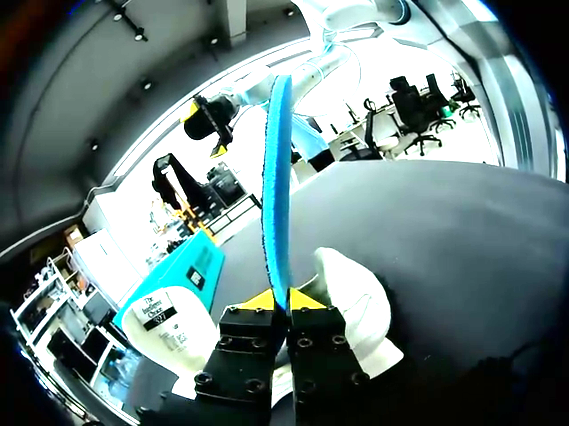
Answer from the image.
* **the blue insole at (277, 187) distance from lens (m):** 0.07
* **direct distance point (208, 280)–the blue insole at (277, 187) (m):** 0.48
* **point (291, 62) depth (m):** 2.61
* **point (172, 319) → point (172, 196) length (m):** 2.39
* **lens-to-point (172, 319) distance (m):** 0.13
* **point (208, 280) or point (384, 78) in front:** point (208, 280)
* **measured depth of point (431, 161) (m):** 0.34
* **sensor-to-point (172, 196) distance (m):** 2.10
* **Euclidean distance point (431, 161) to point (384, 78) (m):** 4.28
